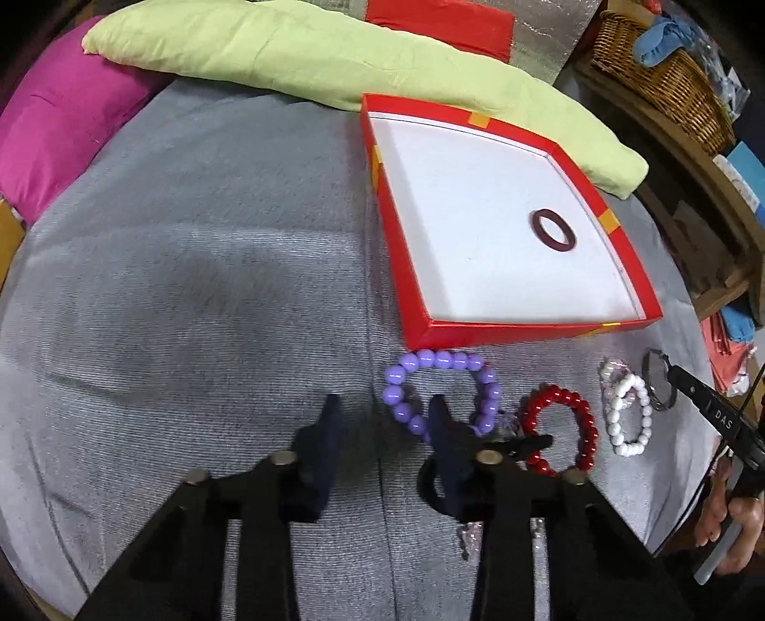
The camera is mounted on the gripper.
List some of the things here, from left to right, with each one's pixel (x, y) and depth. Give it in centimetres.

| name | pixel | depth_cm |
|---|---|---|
| purple beaded bracelet | [393, 395] | 12.6 |
| red and white box | [459, 191] | 20.7 |
| dark red ring | [536, 217] | 21.1 |
| red beaded bracelet | [550, 394] | 14.2 |
| white beaded bracelet | [617, 395] | 15.2 |

